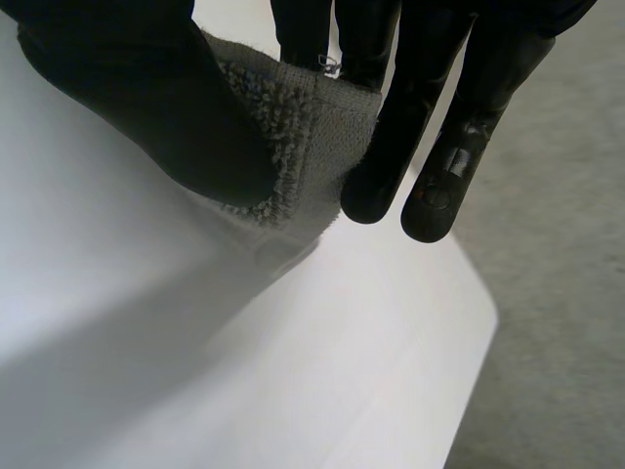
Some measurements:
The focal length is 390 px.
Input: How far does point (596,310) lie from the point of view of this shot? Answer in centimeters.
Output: From where the picture was taken, point (596,310) is about 65.9 centimeters away.
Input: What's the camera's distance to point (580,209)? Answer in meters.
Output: The camera is separated from point (580,209) by 0.628 meters.
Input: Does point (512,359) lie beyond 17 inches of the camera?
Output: yes
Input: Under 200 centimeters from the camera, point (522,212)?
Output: yes
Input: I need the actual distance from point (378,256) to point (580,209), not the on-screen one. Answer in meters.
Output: The Euclidean distance from point (378,256) to point (580,209) measures 0.358 meters.
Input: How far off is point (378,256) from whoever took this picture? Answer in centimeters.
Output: Seen from the camera, point (378,256) lies at a depth of 56.6 centimeters.
